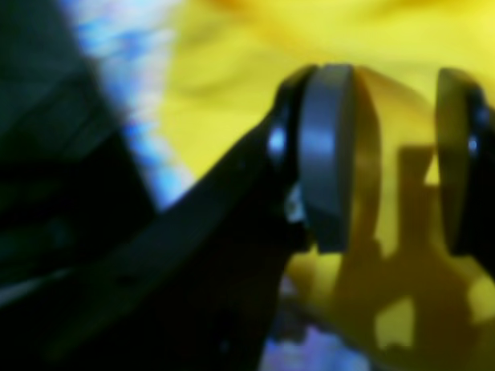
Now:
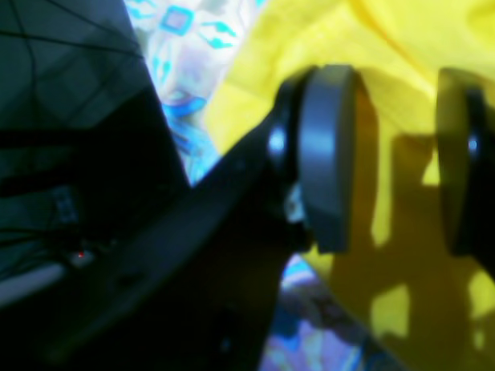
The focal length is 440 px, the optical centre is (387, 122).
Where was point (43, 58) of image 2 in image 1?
[29, 95]
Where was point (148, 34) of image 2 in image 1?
[100, 61]
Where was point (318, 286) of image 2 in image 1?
hidden
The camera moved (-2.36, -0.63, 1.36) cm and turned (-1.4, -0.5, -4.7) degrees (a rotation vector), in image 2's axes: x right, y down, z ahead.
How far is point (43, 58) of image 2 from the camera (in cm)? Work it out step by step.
Match in image 1: (29, 95)
Lens distortion: small
Corrected for the turn = (29, 95) rotated by (1.4, 0.5, 4.7) degrees = (38, 55)
Parallax in x = 38 - 43 = -5 px, too small to triangulate
Depth ≈ 113.3 cm
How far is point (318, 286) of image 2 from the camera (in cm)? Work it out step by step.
Match in image 1: hidden, so can't triangulate
Depth ≈ 17.8 cm
